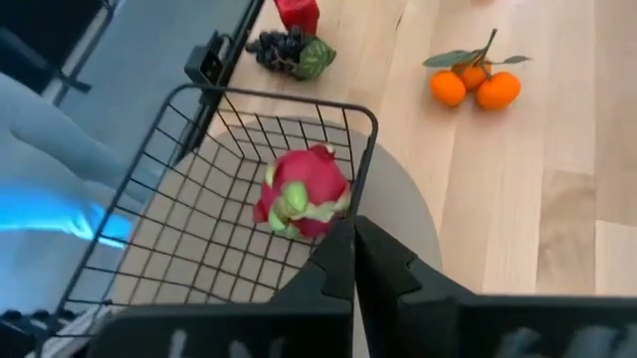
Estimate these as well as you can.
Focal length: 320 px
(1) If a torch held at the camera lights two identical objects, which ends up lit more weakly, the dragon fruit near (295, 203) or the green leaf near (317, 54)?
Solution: the green leaf
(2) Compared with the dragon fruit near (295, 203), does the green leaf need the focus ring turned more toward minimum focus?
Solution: no
